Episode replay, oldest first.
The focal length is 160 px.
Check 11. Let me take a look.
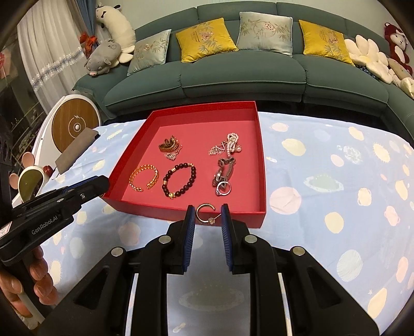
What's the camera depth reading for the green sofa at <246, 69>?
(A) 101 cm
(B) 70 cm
(B)

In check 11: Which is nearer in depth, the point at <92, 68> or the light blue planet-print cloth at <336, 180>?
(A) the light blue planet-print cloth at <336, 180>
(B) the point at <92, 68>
(A)

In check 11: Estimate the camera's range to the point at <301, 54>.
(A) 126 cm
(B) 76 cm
(B)

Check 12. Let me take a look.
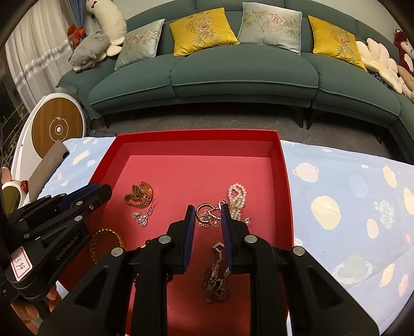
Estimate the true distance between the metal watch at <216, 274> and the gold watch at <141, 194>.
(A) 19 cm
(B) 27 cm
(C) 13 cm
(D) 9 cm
(C)

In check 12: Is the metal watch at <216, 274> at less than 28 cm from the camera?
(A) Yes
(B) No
(A)

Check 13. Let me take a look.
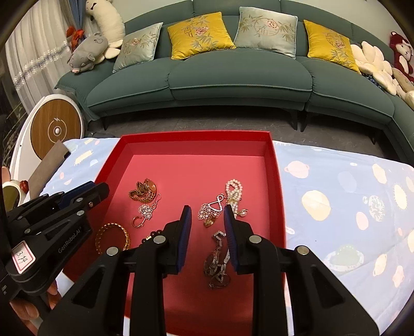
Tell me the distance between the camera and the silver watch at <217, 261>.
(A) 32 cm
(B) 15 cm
(B)

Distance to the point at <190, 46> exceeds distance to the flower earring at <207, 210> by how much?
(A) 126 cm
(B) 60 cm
(B)

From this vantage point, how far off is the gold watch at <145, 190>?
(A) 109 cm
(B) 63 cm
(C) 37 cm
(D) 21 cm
(D)

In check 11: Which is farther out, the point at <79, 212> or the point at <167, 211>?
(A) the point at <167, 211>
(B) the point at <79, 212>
(B)

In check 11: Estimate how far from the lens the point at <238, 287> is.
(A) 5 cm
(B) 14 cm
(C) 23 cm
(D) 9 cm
(B)

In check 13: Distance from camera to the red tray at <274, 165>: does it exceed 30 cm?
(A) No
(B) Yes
(A)

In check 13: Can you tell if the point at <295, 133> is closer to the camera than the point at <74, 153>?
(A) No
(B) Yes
(A)

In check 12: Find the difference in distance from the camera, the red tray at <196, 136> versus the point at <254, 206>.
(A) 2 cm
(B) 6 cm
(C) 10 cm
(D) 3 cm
(D)

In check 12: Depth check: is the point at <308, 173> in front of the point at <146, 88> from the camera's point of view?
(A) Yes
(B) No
(A)

